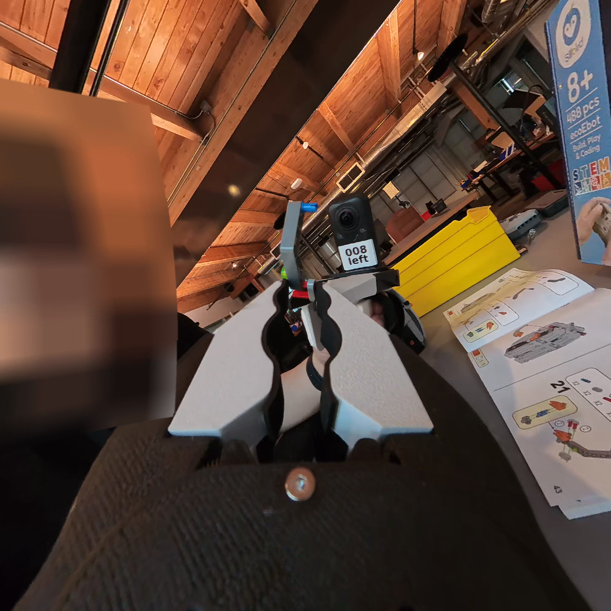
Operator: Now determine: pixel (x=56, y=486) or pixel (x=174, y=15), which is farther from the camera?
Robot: For pixel (x=56, y=486) versus pixel (x=174, y=15), the deeper object is pixel (x=174, y=15).
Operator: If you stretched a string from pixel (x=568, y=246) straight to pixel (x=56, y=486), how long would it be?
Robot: A straight line from pixel (x=568, y=246) to pixel (x=56, y=486) would be 66.3cm long.
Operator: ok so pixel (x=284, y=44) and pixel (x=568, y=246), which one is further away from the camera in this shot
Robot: Between pixel (x=284, y=44) and pixel (x=568, y=246), the more distant from the lens is pixel (x=284, y=44).
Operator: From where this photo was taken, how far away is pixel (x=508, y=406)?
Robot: The estimated depth of pixel (x=508, y=406) from the camera is 20.1cm.
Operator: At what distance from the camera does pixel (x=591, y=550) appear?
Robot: Relative to the camera, pixel (x=591, y=550) sits at a depth of 11.3cm.
